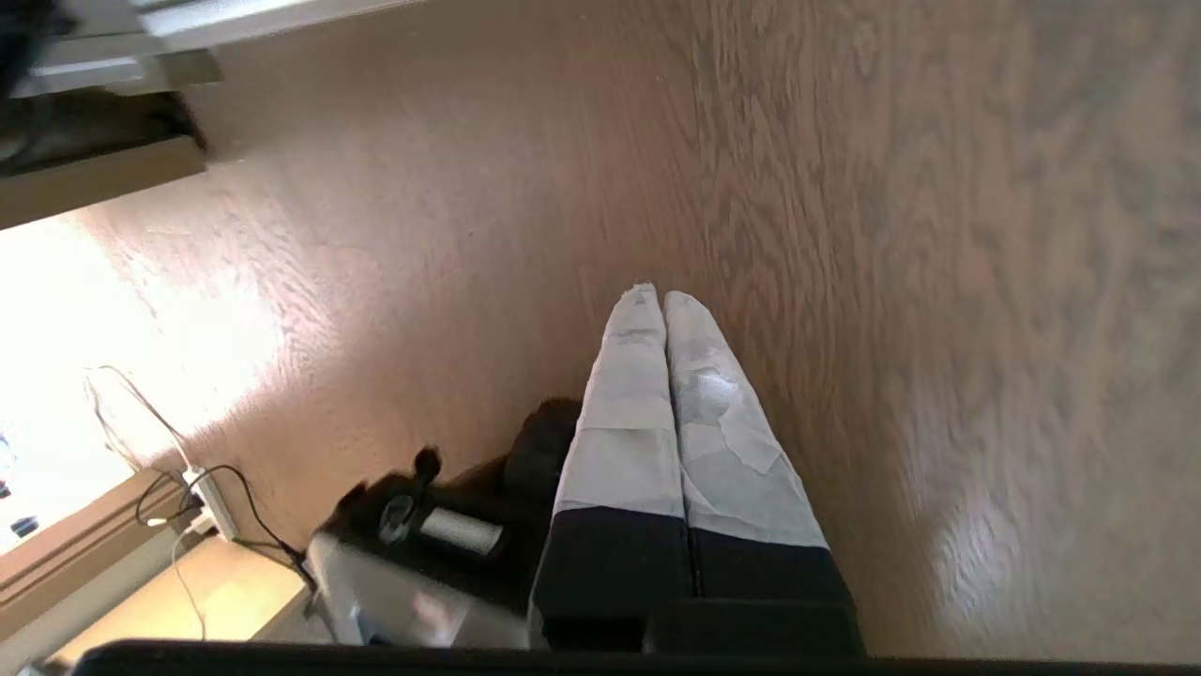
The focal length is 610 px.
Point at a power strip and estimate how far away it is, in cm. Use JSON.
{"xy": [206, 491], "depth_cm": 131.7}
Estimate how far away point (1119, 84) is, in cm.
30.4
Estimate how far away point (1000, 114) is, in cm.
33.4
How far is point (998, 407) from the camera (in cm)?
41.9
